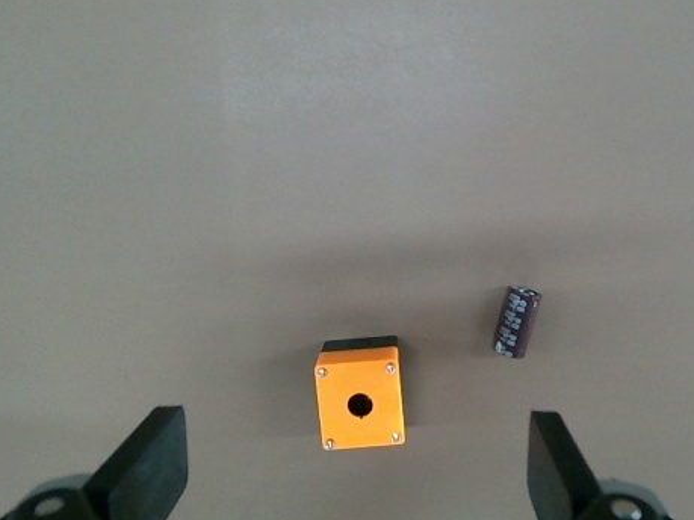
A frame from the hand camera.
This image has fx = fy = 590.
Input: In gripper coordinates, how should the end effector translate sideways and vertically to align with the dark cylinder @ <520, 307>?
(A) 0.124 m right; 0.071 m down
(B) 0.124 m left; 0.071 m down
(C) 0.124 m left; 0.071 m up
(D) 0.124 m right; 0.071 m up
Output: A
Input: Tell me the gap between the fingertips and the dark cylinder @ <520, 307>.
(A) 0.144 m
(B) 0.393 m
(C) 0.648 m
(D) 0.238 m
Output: B
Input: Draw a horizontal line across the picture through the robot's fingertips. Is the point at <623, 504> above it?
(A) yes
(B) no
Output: B
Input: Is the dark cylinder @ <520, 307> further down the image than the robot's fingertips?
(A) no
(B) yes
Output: A
